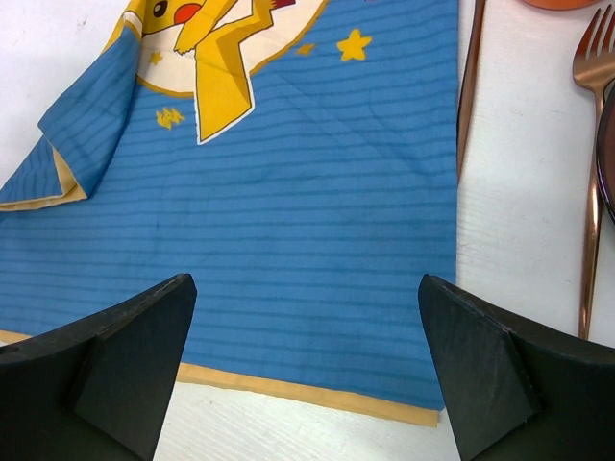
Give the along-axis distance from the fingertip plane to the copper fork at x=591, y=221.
Roughly 7.2 cm ahead of the tips.
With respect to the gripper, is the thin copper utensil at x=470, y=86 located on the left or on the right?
Easy: right.
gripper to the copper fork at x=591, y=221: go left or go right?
Should be right.
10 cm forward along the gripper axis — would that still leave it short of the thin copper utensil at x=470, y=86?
Yep.
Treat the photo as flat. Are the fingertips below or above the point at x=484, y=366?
In the photo, the fingertips are above the point at x=484, y=366.
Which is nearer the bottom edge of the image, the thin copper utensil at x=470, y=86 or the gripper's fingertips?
The gripper's fingertips are closer to the bottom edge than the thin copper utensil at x=470, y=86.
